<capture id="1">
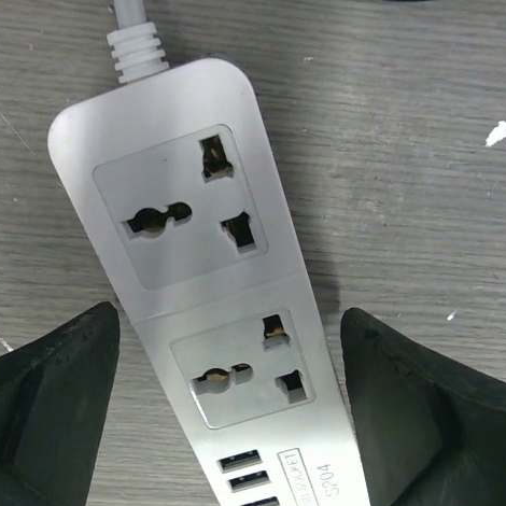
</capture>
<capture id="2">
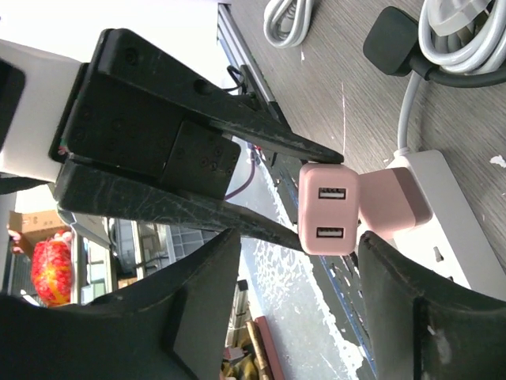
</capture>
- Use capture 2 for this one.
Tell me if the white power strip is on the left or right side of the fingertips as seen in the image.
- right
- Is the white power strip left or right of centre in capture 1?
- left
